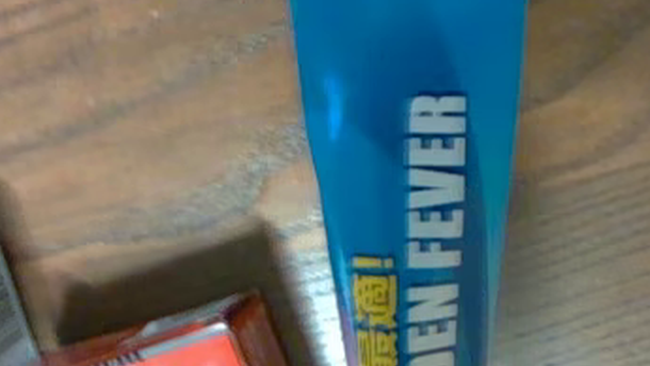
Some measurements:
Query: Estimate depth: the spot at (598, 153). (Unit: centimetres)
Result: 15.7 centimetres
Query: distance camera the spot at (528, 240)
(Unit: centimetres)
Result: 16.6 centimetres
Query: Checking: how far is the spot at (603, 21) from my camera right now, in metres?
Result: 0.151 metres
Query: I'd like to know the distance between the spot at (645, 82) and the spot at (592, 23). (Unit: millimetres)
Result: 21 millimetres
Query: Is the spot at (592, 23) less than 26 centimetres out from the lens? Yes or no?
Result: yes
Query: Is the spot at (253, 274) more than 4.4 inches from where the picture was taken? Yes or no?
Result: yes
